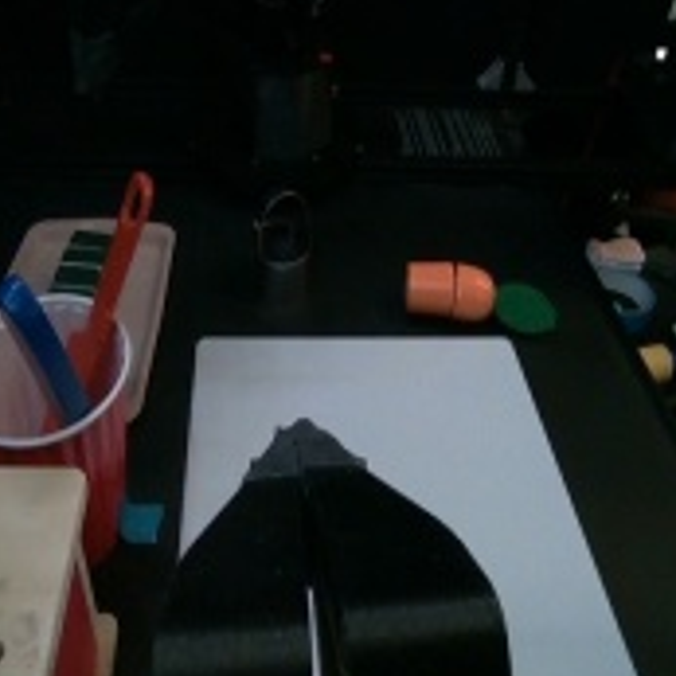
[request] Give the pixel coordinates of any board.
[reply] (466, 482)
